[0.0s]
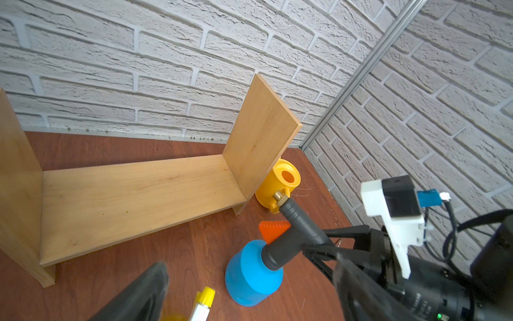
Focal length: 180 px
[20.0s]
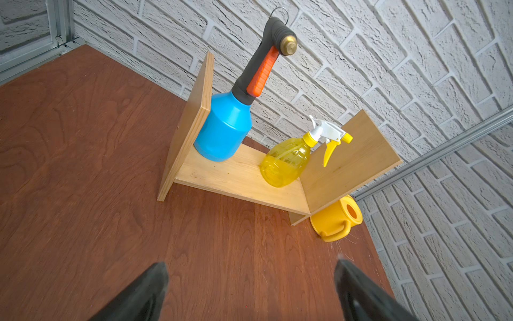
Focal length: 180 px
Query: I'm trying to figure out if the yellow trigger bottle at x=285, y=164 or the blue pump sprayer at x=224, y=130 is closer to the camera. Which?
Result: the blue pump sprayer
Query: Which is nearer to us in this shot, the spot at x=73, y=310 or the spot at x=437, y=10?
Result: the spot at x=73, y=310
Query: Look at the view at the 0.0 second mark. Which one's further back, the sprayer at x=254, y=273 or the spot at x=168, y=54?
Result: the spot at x=168, y=54
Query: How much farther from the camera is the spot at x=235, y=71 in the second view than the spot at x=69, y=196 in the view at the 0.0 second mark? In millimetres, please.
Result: 236 mm
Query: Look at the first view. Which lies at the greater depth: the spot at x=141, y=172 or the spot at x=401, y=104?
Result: the spot at x=401, y=104
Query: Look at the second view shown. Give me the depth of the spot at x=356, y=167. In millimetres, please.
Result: about 397 mm
